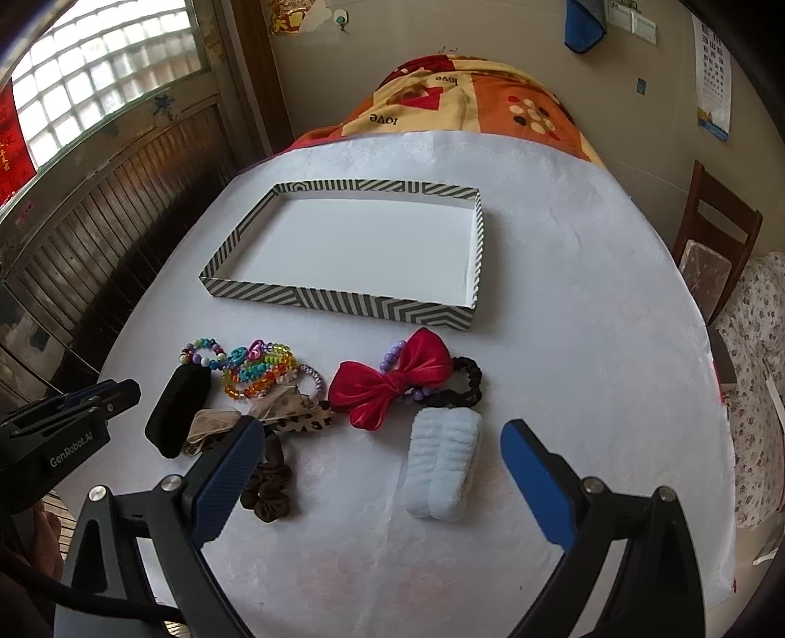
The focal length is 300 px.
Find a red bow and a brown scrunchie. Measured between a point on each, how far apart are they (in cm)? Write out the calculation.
Red bow: at (361, 390), depth ≈ 24.2 cm
Brown scrunchie: at (263, 494), depth ≈ 20.0 cm
Gap in the image plane ≈ 11.1 cm
Depth gap = 24.2 - 20.0 = 4.2 cm
Distance = √(gap in the image plane² + depth gap²) = √(11.1² + 4.2²) = 11.9 cm
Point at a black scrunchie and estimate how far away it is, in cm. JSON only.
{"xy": [445, 397], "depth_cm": 22.3}
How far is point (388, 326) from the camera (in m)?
0.299
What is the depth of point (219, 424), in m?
0.221
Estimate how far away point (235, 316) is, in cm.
32.8
